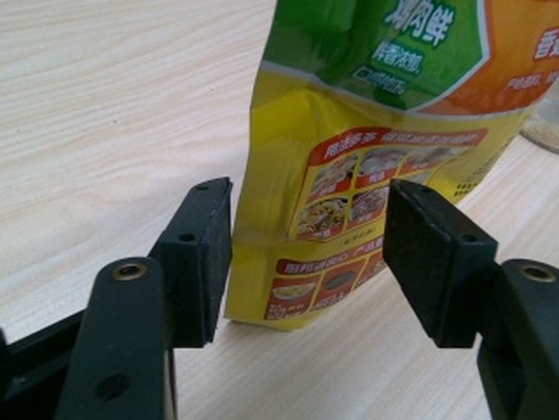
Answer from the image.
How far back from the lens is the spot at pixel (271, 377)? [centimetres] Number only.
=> 14.0
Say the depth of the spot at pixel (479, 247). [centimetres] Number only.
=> 7.4
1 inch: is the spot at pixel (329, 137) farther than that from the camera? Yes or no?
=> yes
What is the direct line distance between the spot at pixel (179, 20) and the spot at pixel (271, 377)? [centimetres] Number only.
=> 26.4
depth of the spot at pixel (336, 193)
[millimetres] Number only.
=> 85
